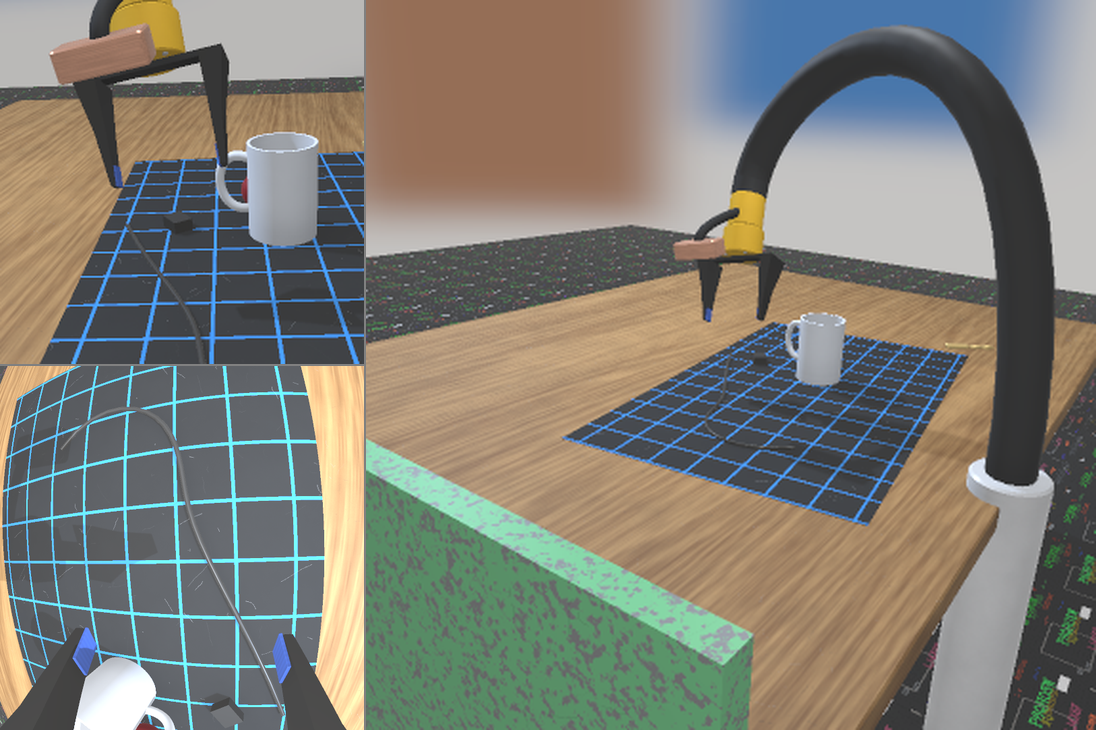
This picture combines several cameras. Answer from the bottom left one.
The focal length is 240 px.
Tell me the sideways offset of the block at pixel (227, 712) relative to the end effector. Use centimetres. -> Right 3.1 centimetres.
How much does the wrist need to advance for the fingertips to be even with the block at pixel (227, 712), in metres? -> 0.020 metres.
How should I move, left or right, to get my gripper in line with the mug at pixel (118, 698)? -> Left.
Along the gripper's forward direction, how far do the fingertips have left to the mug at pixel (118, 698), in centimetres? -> 1.4 centimetres.
